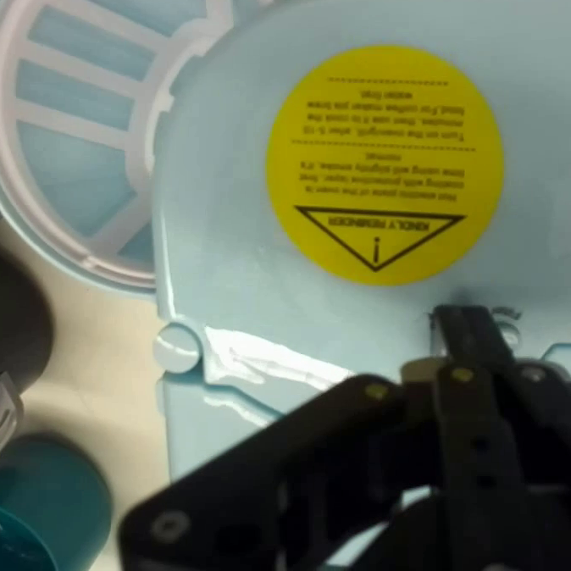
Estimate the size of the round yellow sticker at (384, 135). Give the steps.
Physical span ≈ 6.5 cm
Opposite edges: (384, 46), (384, 285)
Span in the image = 285 − 46 = 239 px
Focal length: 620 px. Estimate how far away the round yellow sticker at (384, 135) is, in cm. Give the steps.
Distance from the camera = focal length × physical span ÷ span in the image = 620 × 6.5 ÷ 239 = 16.9 cm
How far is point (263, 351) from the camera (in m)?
0.190
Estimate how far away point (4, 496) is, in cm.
39.0
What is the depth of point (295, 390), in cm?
19.3
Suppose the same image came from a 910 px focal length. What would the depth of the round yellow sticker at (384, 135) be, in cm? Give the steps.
Distance from the camera = focal length × physical span ÷ span in the image = 910 × 6.5 ÷ 239 = 24.7 cm
